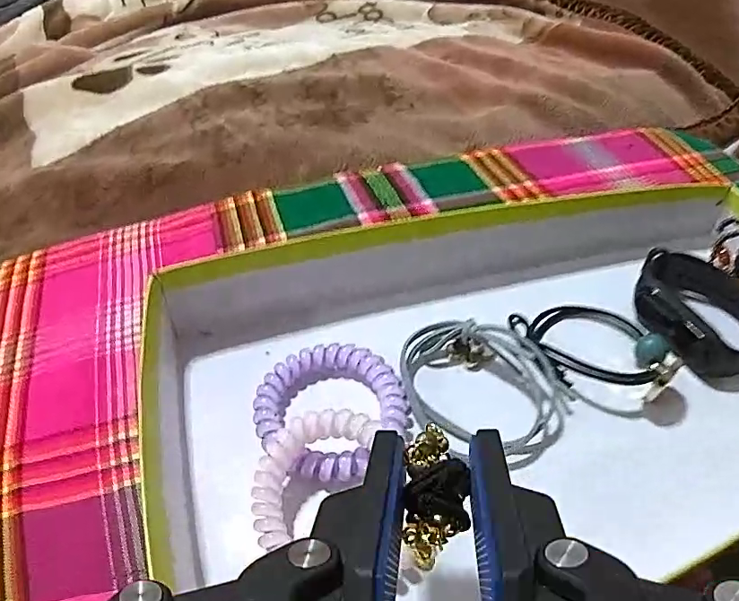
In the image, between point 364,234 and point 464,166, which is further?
point 464,166

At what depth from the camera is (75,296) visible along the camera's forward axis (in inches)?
9.26

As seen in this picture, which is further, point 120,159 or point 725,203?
point 120,159

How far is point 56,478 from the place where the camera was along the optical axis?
167mm

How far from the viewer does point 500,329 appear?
203 millimetres

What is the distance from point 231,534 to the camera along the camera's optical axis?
154 millimetres

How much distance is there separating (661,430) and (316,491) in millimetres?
121

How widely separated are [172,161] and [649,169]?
1.224 ft

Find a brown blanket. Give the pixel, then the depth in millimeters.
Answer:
(268, 70), 568 millimeters

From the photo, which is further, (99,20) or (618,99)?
(99,20)

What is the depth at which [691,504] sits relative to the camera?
0.492 feet

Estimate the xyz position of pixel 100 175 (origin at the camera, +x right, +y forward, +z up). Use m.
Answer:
(-0.233, 0.425, 0.105)

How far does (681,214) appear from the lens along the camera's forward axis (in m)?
0.243

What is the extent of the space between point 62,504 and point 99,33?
0.864 m

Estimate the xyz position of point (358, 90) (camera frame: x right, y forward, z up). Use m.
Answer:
(-0.016, 0.542, 0.217)

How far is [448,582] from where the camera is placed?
140 millimetres

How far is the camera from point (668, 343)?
0.198 m

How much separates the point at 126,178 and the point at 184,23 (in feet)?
1.710

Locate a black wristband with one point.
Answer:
(703, 312)
